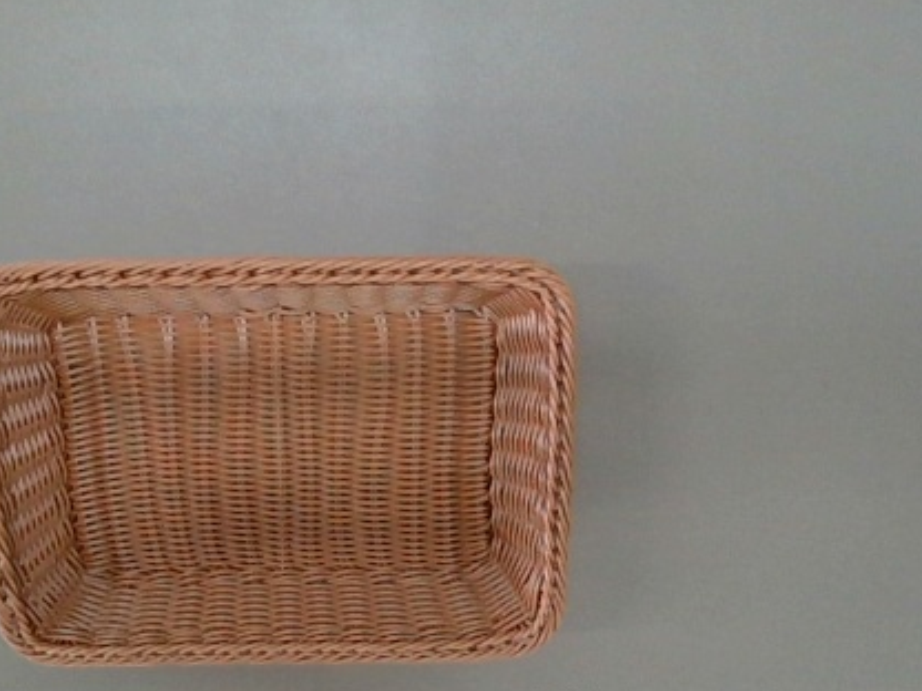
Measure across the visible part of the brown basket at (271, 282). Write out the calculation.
Real size ~ 23.9 cm
Edges: (265, 259), (269, 660)
Size in the image = sqrt((269 - 265)**2 + (660 - 259)**2) = 401 px
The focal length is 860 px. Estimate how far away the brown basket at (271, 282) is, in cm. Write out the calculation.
Depth = focal length * real size / size in the image = 860 * 23.9 / 401 = 51.3 cm
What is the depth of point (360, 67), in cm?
49.9
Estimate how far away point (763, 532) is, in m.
0.569
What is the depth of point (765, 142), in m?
0.512
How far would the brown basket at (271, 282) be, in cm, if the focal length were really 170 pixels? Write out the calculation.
Depth = focal length * real size / size in the image = 170 * 23.9 / 401 = 10.1 cm
